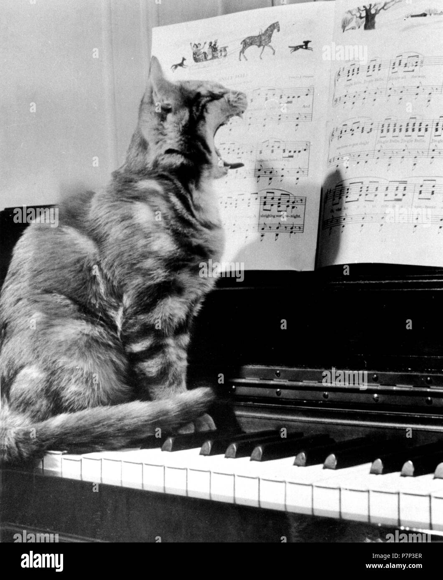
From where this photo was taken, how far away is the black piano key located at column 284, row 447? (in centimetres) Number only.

77.3

